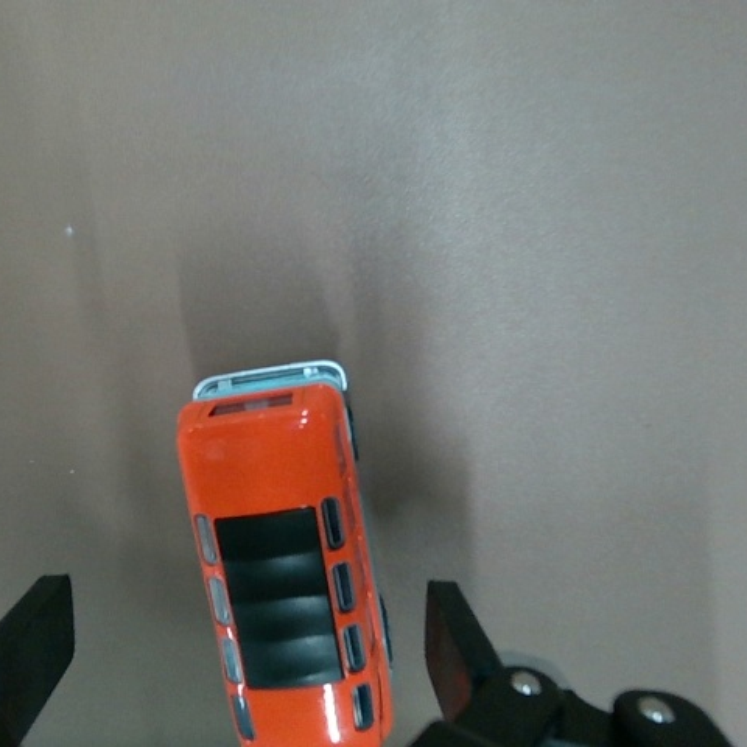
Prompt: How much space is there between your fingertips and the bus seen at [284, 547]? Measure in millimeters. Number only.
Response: 19

